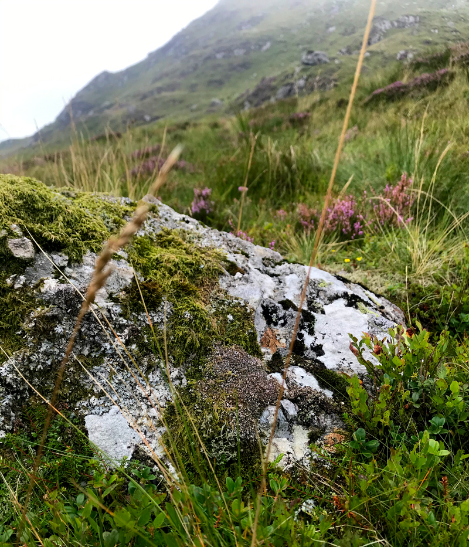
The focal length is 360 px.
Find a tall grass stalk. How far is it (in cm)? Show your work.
Position in the image: (88, 301)
Endpoints: (17, 538), (176, 148)
Span in pixels = sqrt((176 - 17)^2 + (538 - 148)^2) = 421 px
Actual span ≈ 34.0 cm
Distance = focal length * actual span / span in pixels = 360 * 34.0 / 421 = 29.1 cm
